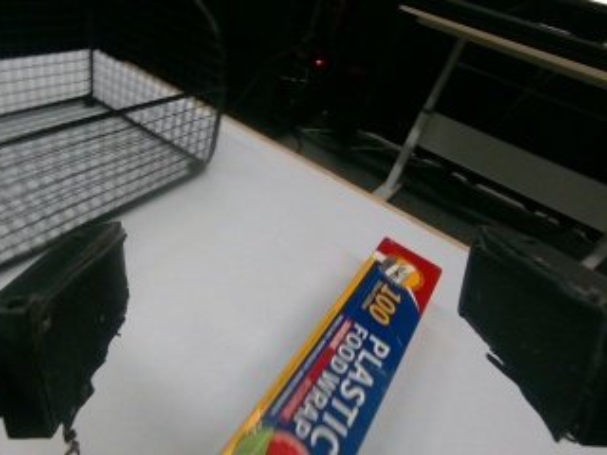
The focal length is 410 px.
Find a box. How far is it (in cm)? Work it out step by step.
Pixel: (315, 412)
Endpoints: (307, 342), (383, 399)
Size in pixels = √((383 − 307)² + (399 − 342)²) = 95 px
Physical size ≈ 5.1 cm
Depth = focal length × physical size / size in pixels = 410 × 5.1 / 95 = 22.0 cm
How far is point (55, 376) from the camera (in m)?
0.07
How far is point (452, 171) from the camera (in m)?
2.11
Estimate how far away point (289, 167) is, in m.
0.51
